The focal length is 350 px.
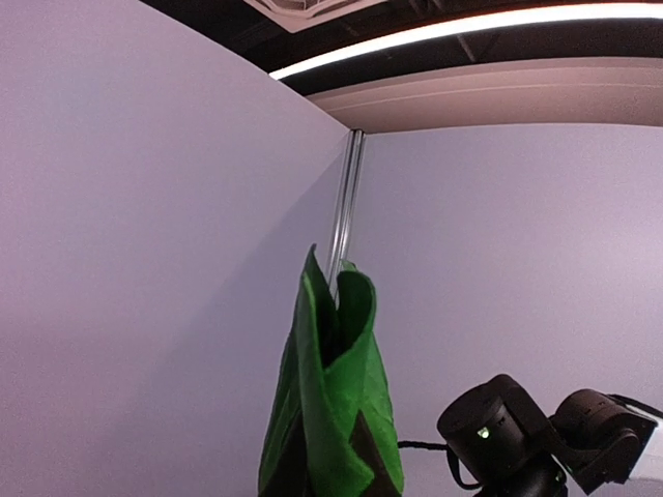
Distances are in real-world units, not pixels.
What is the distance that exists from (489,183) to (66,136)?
0.731 meters

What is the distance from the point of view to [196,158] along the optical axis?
1.799 ft

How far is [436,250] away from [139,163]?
56.8 cm

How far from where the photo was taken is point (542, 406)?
0.497 meters

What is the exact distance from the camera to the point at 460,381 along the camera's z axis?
604 mm

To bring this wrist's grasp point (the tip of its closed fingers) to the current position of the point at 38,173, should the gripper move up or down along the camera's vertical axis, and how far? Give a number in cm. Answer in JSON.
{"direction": "up", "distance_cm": 14.6}

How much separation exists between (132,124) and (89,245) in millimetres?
189

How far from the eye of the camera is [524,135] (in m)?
0.610

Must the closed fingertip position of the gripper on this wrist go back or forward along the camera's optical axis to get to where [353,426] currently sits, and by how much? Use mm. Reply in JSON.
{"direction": "back", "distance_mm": 17}

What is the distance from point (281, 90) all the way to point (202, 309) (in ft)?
1.490

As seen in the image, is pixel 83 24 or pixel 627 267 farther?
pixel 627 267

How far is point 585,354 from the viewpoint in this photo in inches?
18.53

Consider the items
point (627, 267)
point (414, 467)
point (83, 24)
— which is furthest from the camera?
point (414, 467)

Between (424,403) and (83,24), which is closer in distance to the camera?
(83,24)

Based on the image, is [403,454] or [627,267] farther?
[403,454]

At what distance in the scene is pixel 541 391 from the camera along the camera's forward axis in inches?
19.89

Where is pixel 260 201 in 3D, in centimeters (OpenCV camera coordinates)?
(-12.9, -8.1, 66.3)

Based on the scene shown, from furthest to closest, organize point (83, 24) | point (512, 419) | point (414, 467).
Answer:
point (414, 467)
point (83, 24)
point (512, 419)

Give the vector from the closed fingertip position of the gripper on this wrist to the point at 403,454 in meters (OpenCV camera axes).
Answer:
(0.157, 0.387, 0.544)

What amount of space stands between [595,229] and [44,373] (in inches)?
35.78

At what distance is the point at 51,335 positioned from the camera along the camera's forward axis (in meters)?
0.379

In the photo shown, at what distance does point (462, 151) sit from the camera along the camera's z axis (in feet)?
2.276

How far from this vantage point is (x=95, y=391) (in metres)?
0.427

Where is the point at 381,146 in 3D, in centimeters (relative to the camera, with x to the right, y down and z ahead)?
(13.0, -23.7, 83.2)

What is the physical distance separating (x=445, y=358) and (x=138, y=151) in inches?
25.55

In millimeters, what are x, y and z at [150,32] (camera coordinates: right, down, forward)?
(-281, -335, 443)

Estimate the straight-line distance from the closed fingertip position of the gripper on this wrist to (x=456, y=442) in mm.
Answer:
175
